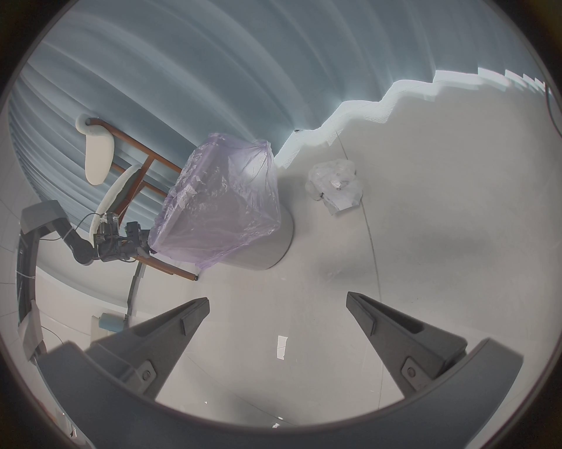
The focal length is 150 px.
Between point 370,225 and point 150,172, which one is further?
point 150,172

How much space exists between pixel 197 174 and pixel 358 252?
0.832 ft

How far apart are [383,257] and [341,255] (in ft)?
0.229

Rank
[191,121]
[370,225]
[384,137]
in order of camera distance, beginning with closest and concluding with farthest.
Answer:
[370,225], [384,137], [191,121]

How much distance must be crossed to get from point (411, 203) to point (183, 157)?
78.5 centimetres

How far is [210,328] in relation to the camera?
0.376 metres

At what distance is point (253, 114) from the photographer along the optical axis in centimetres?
39.3

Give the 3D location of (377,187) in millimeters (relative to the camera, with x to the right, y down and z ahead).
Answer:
(183, -70, 251)

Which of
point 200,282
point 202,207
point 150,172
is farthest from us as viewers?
point 150,172

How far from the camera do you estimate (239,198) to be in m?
0.171

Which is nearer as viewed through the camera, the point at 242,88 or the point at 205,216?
the point at 205,216

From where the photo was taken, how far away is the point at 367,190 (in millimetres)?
265

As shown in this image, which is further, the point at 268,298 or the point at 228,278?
the point at 228,278

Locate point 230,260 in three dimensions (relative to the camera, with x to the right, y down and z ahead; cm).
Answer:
(-9.5, 6.7, 27.2)

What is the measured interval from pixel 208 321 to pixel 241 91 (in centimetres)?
70.4

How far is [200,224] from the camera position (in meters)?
0.165

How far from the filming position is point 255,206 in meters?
0.181

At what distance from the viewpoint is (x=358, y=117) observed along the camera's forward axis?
0.356m

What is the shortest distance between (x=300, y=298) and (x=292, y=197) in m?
0.249

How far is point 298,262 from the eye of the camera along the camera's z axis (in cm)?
29.7

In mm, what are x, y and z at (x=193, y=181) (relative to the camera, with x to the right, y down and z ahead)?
(-97, -48, 149)

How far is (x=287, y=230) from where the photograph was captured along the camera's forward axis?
0.330 meters

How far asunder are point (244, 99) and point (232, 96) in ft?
0.126
